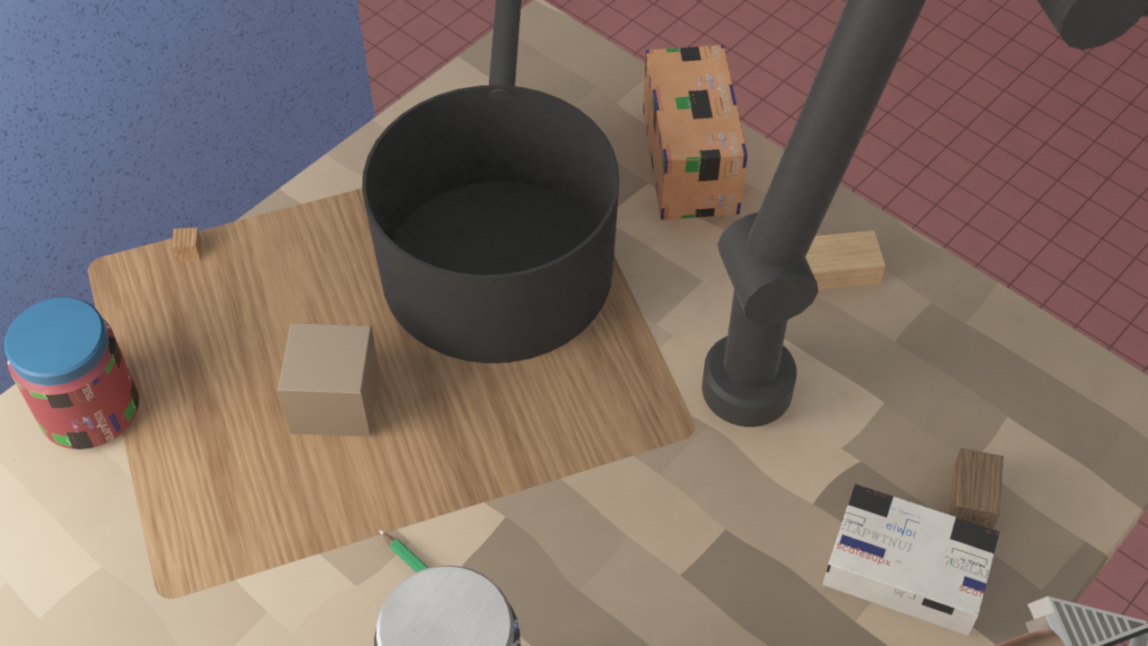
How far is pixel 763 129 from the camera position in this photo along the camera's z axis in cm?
238.4

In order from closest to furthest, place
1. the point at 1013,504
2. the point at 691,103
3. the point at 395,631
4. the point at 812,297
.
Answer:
the point at 395,631, the point at 812,297, the point at 1013,504, the point at 691,103

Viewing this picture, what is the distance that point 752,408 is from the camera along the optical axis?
113.7cm

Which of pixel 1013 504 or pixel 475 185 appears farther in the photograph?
pixel 475 185

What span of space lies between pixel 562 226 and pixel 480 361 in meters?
0.153

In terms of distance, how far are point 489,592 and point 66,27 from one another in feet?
2.644

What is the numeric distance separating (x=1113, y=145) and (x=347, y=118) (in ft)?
4.078

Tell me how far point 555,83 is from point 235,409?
0.435m

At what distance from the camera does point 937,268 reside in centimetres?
125.5

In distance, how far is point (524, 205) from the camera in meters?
1.290

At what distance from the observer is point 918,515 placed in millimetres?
1078

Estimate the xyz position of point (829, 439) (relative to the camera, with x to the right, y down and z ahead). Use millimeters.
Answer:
(197, 90, 1156)

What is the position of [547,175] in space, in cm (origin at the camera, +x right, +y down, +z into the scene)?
(-2.3, -12.7, 128.7)

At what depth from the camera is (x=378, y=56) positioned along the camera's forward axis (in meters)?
2.482

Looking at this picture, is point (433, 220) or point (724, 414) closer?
point (724, 414)

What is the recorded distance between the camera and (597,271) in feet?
3.846

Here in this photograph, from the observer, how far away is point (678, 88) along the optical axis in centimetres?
127.3

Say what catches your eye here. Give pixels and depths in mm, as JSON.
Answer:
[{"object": "box", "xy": [912, 559], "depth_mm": 1058}]
